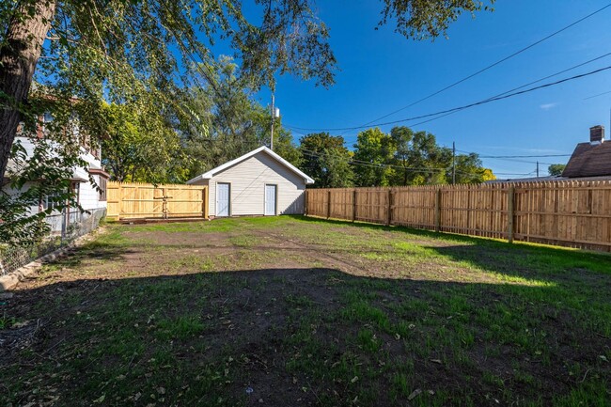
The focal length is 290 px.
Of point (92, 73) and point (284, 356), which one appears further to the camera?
point (92, 73)

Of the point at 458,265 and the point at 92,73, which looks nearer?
the point at 92,73

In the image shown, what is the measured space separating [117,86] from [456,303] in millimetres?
5094

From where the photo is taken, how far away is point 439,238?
984cm

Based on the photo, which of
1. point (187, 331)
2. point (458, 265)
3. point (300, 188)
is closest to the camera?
point (187, 331)

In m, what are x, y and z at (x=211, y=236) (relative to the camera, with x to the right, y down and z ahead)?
(-3.24, 1.13, 9.88)

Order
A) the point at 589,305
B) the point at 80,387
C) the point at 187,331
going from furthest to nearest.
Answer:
the point at 589,305, the point at 187,331, the point at 80,387

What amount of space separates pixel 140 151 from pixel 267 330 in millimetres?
3335

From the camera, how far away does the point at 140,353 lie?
2.45 metres

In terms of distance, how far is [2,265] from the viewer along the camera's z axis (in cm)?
436

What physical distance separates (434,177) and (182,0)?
37297 mm

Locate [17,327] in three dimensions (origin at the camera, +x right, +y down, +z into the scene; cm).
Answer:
(-296, 127, 296)

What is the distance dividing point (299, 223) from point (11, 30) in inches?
512

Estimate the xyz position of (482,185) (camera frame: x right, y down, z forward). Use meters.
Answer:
(6.38, -0.64, 10.37)

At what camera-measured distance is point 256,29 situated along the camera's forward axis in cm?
440

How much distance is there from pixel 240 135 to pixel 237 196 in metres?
10.1

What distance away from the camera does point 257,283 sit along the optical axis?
4508mm

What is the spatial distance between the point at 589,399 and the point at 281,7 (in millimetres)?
5722

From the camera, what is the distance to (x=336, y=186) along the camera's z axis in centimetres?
3038

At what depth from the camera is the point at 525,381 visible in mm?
2123

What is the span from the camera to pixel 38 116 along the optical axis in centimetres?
271

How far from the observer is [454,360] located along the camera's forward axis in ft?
7.84

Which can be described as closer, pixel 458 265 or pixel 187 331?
pixel 187 331
